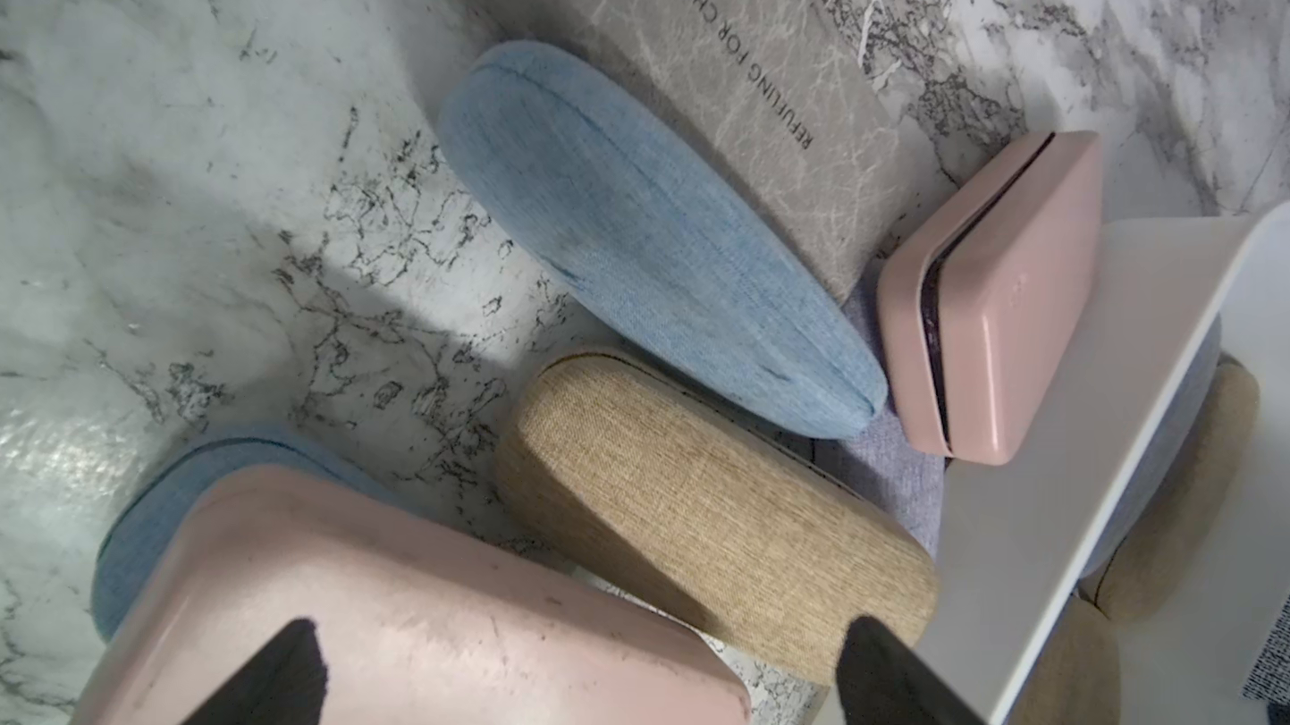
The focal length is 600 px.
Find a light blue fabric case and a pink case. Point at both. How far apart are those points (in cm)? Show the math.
Light blue fabric case: pixel (583, 174), depth: about 13.2 cm
Pink case: pixel (989, 279), depth: about 17.6 cm
Gap across the image: about 12.2 cm
Depth gap = 17.6 - 13.2 = 4.4 cm
Total distance = sqrt(gap across the image^2 + depth gap^2) = sqrt(12.2^2 + 4.4^2) = 13.0 cm
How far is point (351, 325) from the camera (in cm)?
17.1
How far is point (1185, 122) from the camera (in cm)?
33.1
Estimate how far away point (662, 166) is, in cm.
13.6
